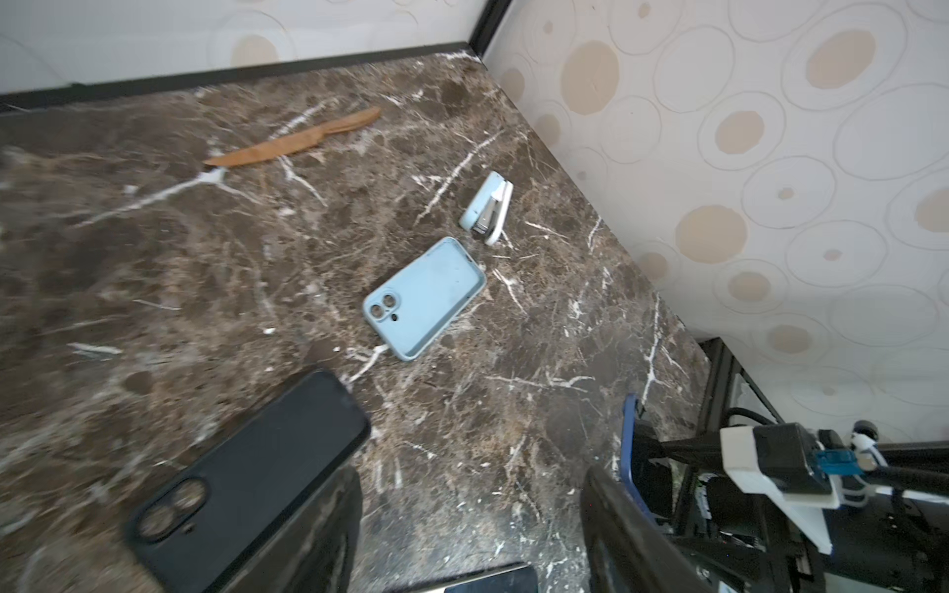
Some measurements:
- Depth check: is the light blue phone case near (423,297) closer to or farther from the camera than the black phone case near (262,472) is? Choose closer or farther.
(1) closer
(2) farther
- (2)
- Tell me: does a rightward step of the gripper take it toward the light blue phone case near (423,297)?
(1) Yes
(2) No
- (2)
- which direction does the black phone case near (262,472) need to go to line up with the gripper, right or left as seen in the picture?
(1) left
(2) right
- (2)
